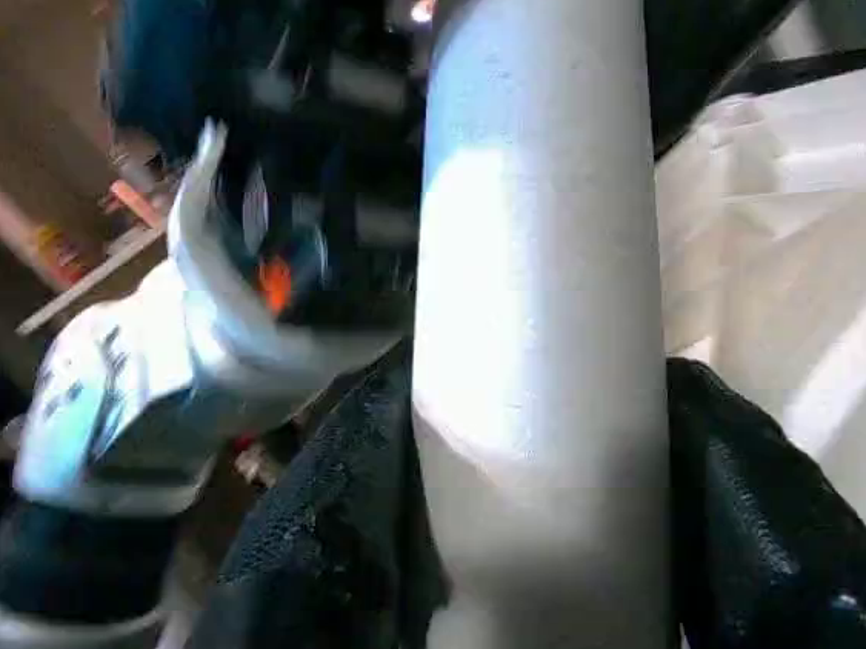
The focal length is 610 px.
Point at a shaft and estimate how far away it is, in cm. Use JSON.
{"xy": [540, 325], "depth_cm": 8.1}
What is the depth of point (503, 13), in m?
0.096
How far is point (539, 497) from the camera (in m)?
0.076
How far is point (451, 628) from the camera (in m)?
0.076
